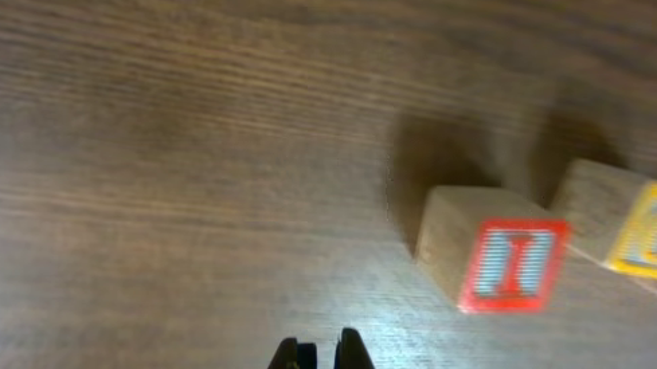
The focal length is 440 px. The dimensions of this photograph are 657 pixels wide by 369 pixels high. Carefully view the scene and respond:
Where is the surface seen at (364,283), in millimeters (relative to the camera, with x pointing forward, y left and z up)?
(156, -13, -36)

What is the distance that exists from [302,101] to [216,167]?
0.032 metres

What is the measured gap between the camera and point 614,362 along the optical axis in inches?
8.00

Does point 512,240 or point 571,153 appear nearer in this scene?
point 512,240

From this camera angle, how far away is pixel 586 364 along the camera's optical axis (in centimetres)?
19.9

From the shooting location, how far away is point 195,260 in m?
0.137

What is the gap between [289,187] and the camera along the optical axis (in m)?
0.138

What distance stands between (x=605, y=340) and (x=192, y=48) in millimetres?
208

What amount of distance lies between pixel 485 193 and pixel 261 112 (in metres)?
0.080

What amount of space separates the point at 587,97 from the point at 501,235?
6.6cm

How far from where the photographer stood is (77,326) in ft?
0.438

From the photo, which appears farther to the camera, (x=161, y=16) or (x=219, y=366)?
(x=219, y=366)

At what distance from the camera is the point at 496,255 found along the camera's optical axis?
130mm

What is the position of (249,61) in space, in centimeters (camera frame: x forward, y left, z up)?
(12.4, 2.3, 3.5)

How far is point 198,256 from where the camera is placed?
13.7 cm

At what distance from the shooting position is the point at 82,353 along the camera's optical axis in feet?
0.448

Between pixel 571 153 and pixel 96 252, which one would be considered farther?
pixel 571 153

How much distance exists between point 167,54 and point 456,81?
0.088 meters

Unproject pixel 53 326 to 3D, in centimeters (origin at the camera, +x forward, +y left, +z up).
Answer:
(13.1, 8.7, -4.5)

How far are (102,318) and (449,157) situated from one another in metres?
0.126

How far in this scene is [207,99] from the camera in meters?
0.125
